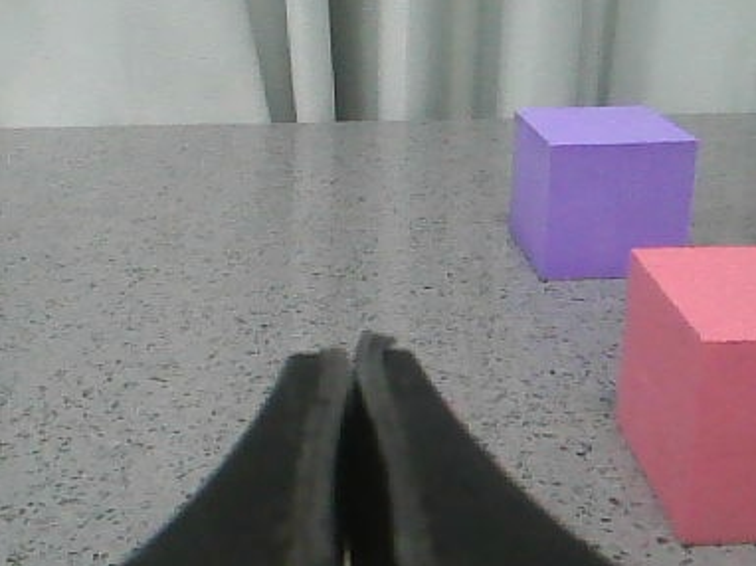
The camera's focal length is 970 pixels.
Looking at the picture, what's the actual width of the purple cube seen at (604, 175)?
a: 5.7 in
b: 3.1 in
c: 10.6 in

b

